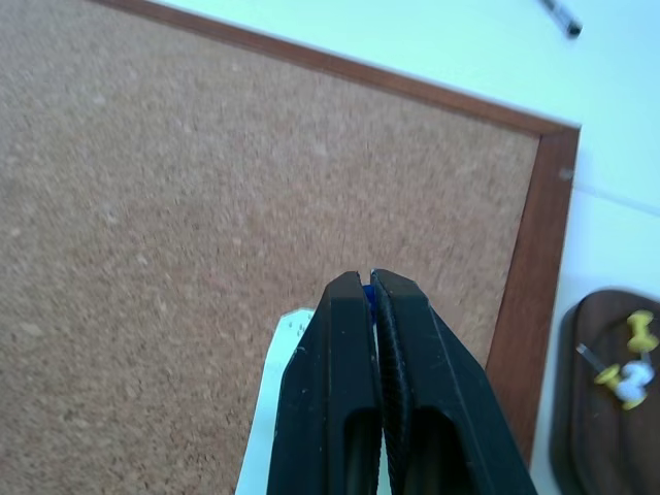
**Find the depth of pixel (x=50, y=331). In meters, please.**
around 0.133 meters

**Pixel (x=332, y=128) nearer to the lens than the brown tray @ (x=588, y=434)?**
nope

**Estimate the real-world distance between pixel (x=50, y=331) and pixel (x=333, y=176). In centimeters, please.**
around 12.3 centimeters

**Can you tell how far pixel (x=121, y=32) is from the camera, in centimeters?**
around 24.8 centimeters

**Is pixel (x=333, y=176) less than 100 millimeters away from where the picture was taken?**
nope

